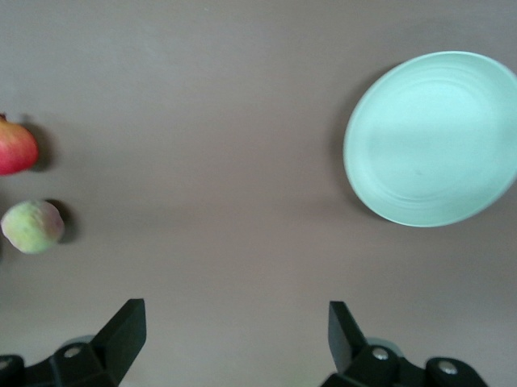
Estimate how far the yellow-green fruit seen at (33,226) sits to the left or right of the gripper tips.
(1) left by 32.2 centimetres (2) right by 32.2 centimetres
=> 1
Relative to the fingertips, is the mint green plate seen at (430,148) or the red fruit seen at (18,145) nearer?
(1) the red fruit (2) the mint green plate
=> 2
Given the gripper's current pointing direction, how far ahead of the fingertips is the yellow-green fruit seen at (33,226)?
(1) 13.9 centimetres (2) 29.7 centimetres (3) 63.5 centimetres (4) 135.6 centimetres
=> 2
